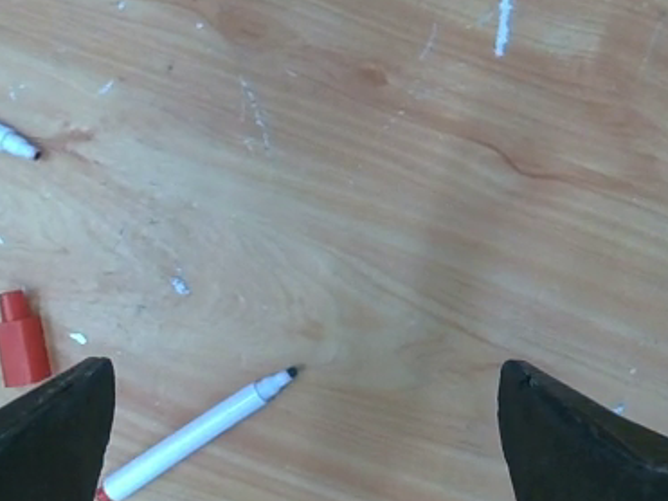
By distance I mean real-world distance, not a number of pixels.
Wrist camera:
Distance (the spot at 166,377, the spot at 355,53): 13 centimetres.
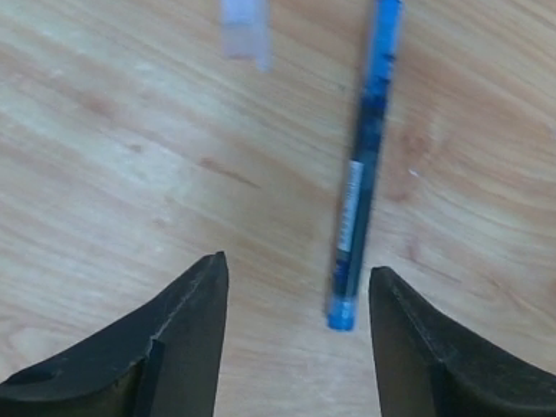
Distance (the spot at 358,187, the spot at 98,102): 9 centimetres.
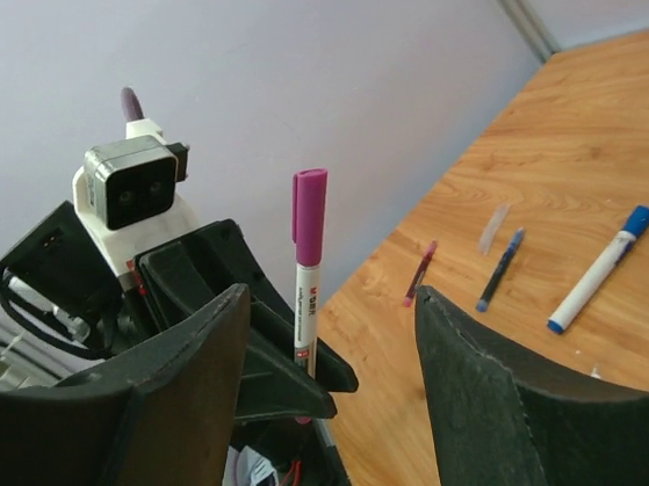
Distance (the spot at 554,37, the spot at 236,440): 86 centimetres.
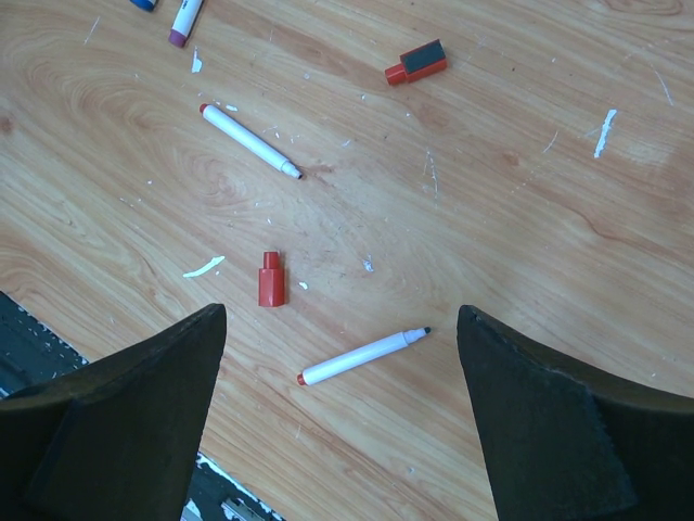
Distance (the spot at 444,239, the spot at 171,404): 18 centimetres.
